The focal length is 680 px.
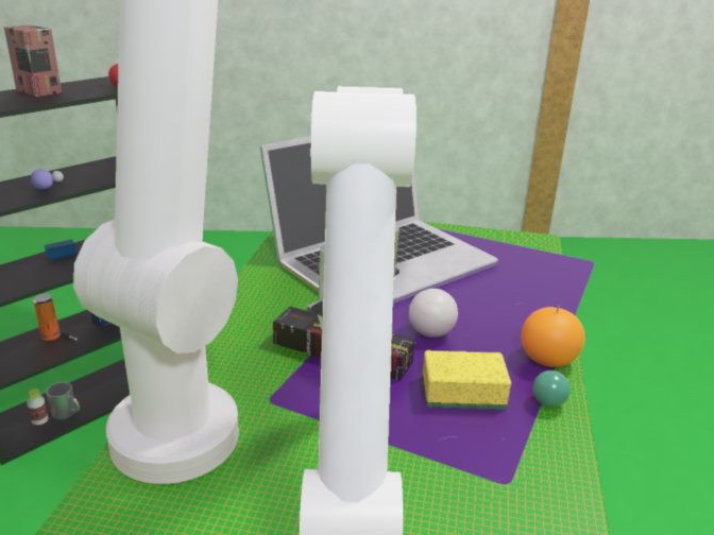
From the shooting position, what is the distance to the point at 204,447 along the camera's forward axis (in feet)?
2.232

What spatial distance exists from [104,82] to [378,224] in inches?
67.79

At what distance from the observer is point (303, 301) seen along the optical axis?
101.6 centimetres

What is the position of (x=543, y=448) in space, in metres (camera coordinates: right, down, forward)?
(0.205, 0.199, 0.746)

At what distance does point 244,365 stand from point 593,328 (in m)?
2.050

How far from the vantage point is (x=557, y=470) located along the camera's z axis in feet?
2.349

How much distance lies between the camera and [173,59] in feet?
1.808

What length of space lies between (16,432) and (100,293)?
1622mm

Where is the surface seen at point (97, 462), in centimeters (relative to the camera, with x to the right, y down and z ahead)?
(-27.2, 20.4, 70.4)

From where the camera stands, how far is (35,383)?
220.0cm

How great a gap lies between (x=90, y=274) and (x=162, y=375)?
117 mm

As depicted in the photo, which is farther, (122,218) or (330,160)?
(122,218)

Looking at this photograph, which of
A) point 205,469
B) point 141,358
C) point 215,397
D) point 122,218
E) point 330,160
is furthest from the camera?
point 215,397

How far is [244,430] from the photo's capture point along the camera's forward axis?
0.756 metres

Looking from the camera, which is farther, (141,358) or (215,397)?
(215,397)

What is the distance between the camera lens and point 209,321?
0.643 metres

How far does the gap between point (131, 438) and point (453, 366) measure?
1.215ft

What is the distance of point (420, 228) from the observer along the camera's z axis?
124.1 centimetres

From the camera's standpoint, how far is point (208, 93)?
1.932ft

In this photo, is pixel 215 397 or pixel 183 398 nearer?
pixel 183 398

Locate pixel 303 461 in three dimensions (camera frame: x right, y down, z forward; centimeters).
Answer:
(-5.7, 20.6, 71.6)

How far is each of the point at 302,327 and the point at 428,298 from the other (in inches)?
6.83

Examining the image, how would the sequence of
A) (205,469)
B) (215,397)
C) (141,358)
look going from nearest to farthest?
(141,358)
(205,469)
(215,397)
